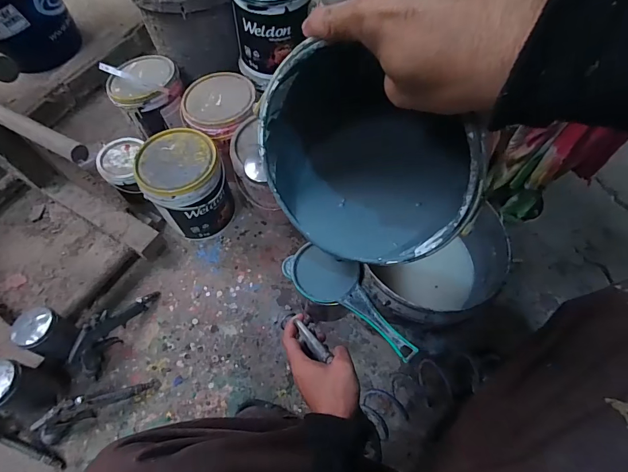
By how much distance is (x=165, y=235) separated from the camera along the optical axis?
91.0 centimetres

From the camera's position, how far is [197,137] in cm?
78.5

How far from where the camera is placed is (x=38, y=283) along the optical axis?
841mm

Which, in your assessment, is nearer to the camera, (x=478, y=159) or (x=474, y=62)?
(x=474, y=62)

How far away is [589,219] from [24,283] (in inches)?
55.06

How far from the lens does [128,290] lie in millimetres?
842

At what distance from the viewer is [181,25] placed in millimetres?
846

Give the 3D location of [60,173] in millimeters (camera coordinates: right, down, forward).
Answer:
(-680, -165, 943)

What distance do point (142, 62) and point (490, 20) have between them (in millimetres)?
1015

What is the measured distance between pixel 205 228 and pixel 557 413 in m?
0.73

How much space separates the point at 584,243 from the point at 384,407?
25.25 inches

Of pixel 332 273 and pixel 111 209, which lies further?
pixel 111 209

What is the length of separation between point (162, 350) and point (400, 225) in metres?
0.65

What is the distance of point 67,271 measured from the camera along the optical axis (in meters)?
0.85

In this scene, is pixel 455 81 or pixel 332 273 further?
pixel 332 273

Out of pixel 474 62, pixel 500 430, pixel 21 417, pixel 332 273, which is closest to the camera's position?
pixel 474 62

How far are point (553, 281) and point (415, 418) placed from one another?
1.522ft

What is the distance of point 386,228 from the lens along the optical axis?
0.34 m

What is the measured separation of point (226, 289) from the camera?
0.83 m

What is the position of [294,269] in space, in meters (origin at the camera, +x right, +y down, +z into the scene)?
(-0.022, 0.037, 0.391)

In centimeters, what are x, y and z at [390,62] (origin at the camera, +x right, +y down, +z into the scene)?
(3.7, -8.6, 18.4)

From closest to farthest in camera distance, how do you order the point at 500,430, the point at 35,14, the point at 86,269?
the point at 500,430, the point at 86,269, the point at 35,14

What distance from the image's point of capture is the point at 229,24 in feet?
2.88
